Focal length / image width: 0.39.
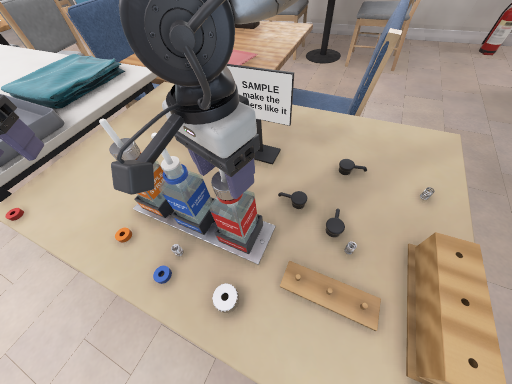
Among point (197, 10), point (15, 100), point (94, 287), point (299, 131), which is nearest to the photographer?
point (197, 10)

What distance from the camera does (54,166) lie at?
0.626m

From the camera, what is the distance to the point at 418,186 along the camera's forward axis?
0.489 metres

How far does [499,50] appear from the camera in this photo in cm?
239.0

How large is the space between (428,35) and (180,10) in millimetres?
3800

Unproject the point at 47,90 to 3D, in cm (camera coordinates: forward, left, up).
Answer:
(69.5, 68.1, 33.2)

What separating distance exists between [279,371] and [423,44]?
3716 millimetres

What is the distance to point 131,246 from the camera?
45.2 centimetres

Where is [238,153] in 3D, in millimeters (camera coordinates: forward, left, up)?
(221, 18, 40)

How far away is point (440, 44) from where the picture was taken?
259.0 centimetres

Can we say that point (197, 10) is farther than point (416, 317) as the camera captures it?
No

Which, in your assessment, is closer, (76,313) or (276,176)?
(276,176)

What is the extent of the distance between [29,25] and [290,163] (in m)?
2.322

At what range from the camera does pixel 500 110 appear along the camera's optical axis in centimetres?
177.3

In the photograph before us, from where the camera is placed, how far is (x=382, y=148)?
57.0 cm

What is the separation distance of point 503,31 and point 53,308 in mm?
4366

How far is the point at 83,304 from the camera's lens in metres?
1.101

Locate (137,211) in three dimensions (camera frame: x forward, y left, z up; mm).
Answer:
(501, 279, -46)

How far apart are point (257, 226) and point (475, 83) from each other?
2874 millimetres

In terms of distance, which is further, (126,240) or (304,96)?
(304,96)

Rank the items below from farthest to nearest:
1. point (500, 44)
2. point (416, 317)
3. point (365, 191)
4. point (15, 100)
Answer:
point (500, 44) > point (15, 100) > point (365, 191) > point (416, 317)

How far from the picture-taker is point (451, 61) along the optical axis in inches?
91.44

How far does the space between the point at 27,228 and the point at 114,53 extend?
4.463 feet
